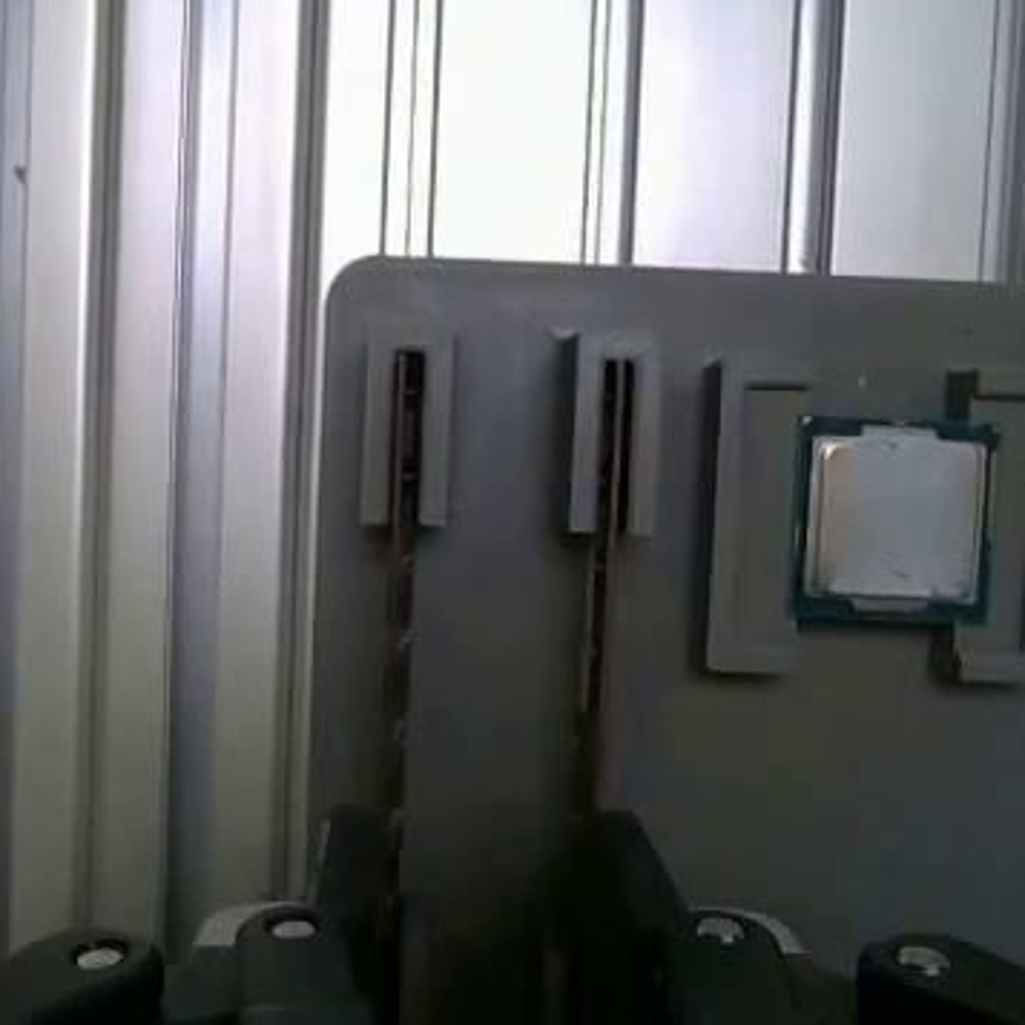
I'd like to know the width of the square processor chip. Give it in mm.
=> 35
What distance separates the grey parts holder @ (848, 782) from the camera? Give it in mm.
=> 219
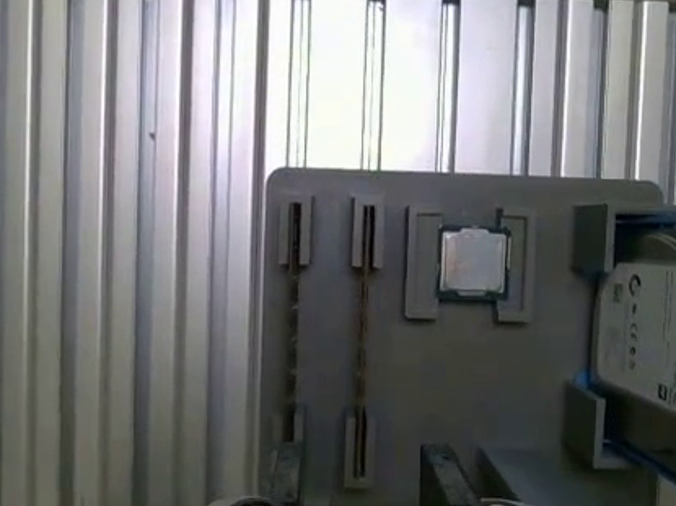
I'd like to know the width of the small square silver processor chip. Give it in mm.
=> 34
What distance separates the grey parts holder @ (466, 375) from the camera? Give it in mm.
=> 336
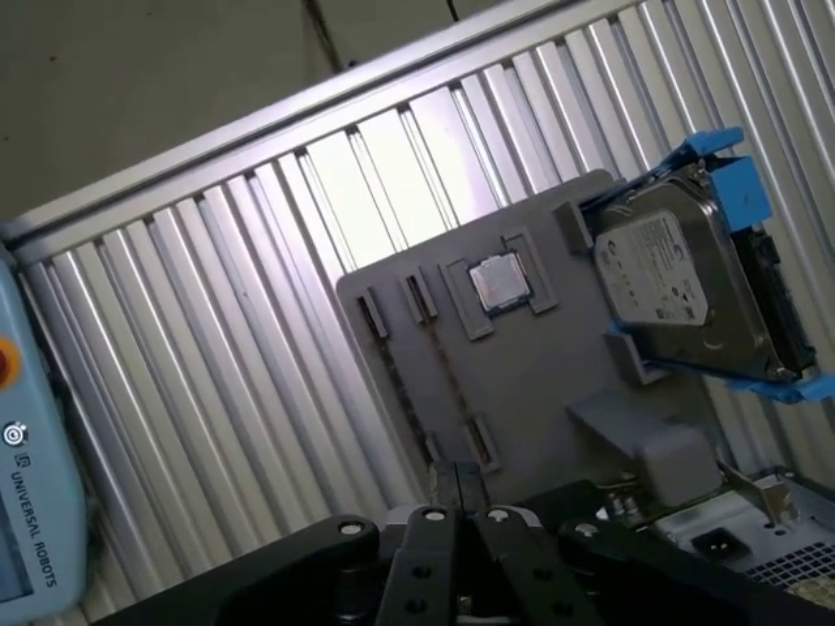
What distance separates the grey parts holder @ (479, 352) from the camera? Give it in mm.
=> 358
